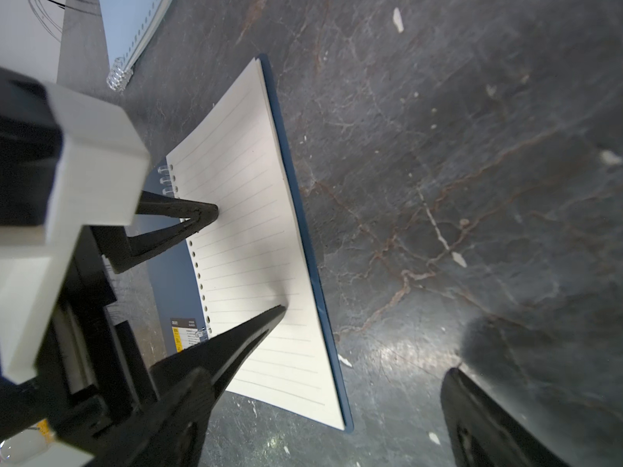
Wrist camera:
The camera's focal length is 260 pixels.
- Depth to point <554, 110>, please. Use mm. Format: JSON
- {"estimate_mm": 72}
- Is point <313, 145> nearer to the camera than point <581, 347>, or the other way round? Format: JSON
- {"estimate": "point <581, 347>"}
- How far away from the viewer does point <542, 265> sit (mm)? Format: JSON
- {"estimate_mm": 79}
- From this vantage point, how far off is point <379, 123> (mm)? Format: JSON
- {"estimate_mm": 110}
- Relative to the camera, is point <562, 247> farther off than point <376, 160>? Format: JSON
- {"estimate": false}
